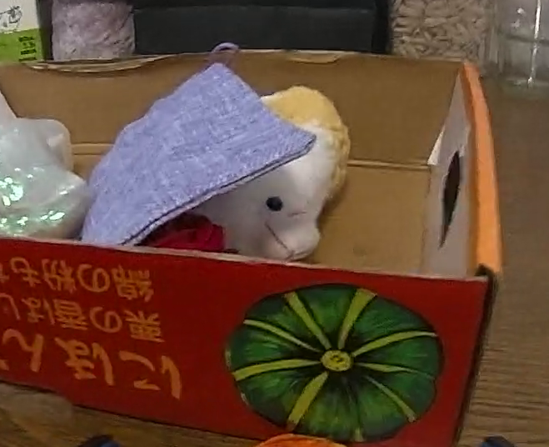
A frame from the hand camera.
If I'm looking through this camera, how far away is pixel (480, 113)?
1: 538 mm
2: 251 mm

2

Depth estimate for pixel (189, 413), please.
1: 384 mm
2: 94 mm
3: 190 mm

3

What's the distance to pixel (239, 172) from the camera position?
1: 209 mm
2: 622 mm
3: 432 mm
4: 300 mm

1

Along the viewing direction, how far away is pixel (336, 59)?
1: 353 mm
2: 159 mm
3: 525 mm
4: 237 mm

1

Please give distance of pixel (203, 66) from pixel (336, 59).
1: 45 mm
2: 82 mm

2

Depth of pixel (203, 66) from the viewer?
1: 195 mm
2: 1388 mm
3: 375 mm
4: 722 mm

3

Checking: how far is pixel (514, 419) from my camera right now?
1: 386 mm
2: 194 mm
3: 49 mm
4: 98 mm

2

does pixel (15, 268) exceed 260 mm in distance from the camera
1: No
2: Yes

1

